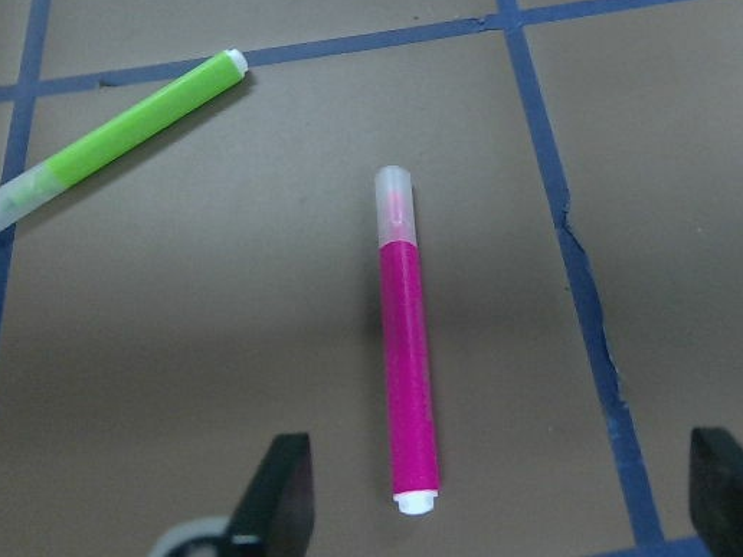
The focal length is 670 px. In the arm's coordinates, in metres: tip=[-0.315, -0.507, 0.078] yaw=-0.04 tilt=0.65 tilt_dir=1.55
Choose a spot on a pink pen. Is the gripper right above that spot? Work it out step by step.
Pink pen: at (413, 456)
Spot straight below the gripper: (488, 500)
Offset right in the picture: about -0.025 m
Offset up in the picture: about 0.013 m
Picture right, in the arm's axes = (cos(yaw), sin(yaw)) = (cos(-0.04), sin(-0.04)) = (0.999, -0.040)
Picture up, in the arm's axes = (-sin(yaw), cos(yaw)) = (0.040, 0.999)
Move = offset right * picture right + offset up * picture up = -0.025 * (0.999, -0.040) + 0.013 * (0.040, 0.999) = (-0.024, 0.014) m
New position = tip + move = (-0.315, -0.507) + (-0.024, 0.014) = (-0.339, -0.493) m
Length of the move = sqrt((-0.024)^2 + 0.014^2) = 0.028 m
Lined up (within 0.02 m)? 0.028 >= 0.02, so no
